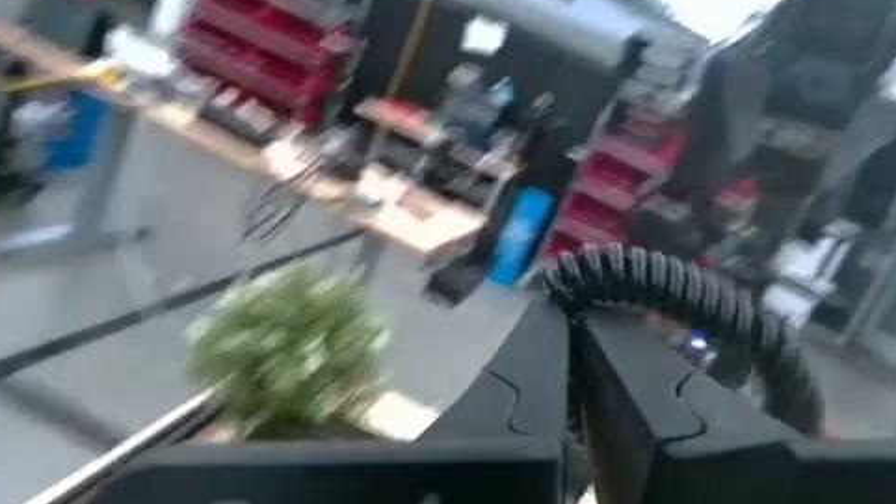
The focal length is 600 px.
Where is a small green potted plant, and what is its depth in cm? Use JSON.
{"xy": [287, 341], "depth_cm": 56.3}
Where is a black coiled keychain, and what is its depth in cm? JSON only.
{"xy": [606, 274], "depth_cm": 10.2}
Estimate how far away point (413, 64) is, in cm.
478.1
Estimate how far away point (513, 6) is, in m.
4.563
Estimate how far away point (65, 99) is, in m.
3.039
